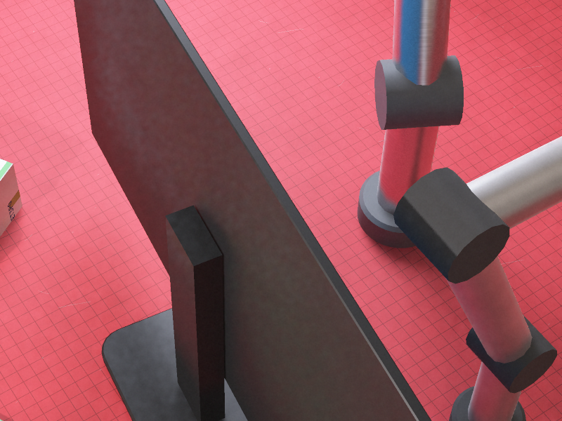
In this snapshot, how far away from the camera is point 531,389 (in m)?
1.28

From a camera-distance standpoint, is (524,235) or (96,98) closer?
(96,98)

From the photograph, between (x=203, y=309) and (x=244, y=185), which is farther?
(x=203, y=309)

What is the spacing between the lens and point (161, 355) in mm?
1286

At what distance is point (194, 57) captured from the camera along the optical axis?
0.92 meters

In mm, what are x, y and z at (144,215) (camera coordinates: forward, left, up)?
(1266, 132, -5)

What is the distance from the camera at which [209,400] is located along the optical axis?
120.5cm

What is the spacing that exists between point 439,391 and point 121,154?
0.39 m

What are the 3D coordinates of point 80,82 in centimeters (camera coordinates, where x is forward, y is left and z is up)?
(151.6, 23.3, 14.9)

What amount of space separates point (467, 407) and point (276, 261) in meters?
0.40

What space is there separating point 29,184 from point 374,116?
0.40 m

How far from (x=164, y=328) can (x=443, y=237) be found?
514mm

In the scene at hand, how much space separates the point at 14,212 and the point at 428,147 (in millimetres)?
447

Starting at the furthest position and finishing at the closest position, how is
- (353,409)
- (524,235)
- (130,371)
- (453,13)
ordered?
(453,13), (524,235), (130,371), (353,409)

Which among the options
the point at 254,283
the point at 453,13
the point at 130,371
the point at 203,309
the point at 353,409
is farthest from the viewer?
the point at 453,13

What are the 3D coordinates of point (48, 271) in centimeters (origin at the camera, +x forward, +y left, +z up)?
(135.5, 24.1, -6.3)

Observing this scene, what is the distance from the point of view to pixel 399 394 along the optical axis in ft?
2.51

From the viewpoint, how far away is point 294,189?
1.43m

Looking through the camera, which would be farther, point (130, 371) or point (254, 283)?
point (130, 371)

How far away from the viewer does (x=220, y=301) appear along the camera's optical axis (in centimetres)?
108.2

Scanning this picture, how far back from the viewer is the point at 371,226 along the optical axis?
137.1 cm

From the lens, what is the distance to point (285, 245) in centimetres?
87.0

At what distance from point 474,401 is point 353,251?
24.8cm
